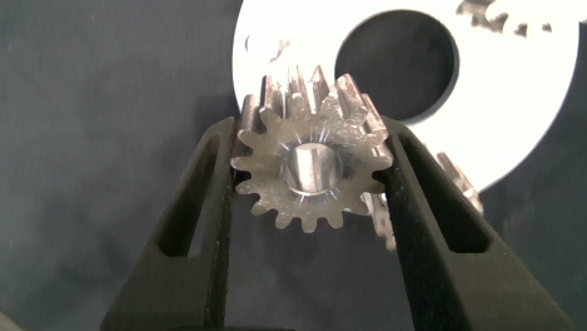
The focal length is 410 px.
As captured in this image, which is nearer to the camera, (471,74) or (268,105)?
(268,105)

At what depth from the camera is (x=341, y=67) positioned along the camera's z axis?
0.177 metres

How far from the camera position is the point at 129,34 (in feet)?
0.581

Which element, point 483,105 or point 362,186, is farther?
point 483,105

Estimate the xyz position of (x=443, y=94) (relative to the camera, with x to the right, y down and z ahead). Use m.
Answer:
(0.064, -0.031, 0.178)

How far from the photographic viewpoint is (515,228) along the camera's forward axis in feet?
0.665

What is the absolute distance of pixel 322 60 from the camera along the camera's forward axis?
0.173 meters

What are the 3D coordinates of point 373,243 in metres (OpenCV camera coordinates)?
(0.041, 0.040, 0.213)

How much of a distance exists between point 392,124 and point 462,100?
7.9 cm

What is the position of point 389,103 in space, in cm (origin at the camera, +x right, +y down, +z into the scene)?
(4.2, -2.8, 18.2)

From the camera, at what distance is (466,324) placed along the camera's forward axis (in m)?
0.067

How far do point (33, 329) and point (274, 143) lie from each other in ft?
0.841

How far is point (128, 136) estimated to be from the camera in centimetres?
19.8

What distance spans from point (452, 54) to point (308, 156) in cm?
10.2

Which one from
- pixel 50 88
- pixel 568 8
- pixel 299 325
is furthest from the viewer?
pixel 299 325

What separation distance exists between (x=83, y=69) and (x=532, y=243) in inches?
9.15

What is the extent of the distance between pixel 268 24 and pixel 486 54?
0.089 metres

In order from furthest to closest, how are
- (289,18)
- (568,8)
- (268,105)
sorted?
(289,18) → (568,8) → (268,105)

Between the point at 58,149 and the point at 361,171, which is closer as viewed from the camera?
the point at 361,171

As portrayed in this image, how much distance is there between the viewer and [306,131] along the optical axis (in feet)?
0.327

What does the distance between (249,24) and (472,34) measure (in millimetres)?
90

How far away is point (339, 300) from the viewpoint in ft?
0.755

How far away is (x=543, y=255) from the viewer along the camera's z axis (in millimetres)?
208
